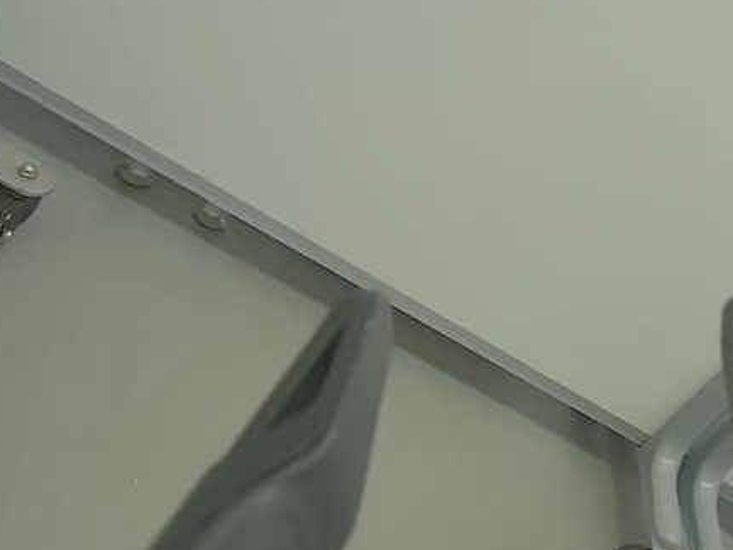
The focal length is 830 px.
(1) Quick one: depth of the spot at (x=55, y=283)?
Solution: 80.9 cm
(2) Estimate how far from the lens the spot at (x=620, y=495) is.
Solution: 99.5 cm
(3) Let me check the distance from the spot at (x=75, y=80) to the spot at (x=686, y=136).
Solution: 59.4 cm
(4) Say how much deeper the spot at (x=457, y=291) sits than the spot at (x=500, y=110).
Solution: 12.1 cm
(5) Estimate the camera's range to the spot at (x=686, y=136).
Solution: 77.7 cm
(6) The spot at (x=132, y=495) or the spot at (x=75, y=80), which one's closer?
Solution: the spot at (x=132, y=495)
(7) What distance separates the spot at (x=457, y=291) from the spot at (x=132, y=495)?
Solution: 39.2 cm
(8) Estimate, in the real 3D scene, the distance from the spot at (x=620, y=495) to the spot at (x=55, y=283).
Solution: 67.3 cm
